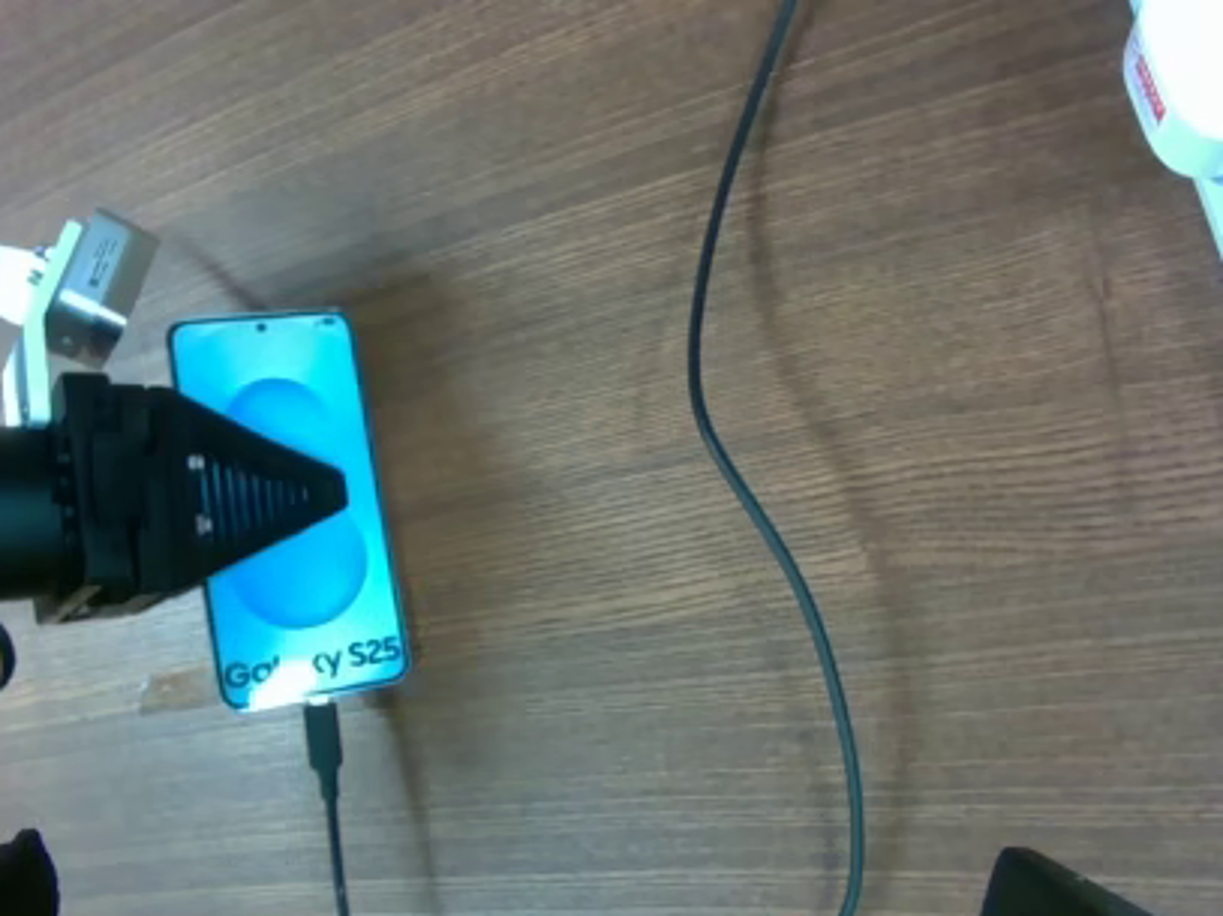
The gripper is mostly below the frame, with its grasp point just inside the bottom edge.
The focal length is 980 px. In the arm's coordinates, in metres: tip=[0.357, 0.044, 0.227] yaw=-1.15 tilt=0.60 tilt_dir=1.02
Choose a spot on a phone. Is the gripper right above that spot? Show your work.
Phone: at (301, 602)
Going straight down, the gripper lands at: (783, 682)
Gap right in the picture ~ -0.163 m
Gap up in the picture ~ 0.026 m
Picture right, in the arm's axes = (cos(yaw), sin(yaw)) = (cos(-1.15), sin(-1.15)) = (0.408, -0.913)
Picture up, in the arm's axes = (-sin(yaw), cos(yaw)) = (0.913, 0.408)
Move = gap right * picture right + gap up * picture up = -0.163 * (0.408, -0.913) + 0.026 * (0.913, 0.408) = (-0.043, 0.159) m
New position = tip + move = (0.357, 0.044) + (-0.043, 0.159) = (0.314, 0.203) m
Distance to move = sqrt((-0.043)**2 + 0.159**2) = 0.165 m
Lined up (within 0.02 m)? 0.165 >= 0.02, so no
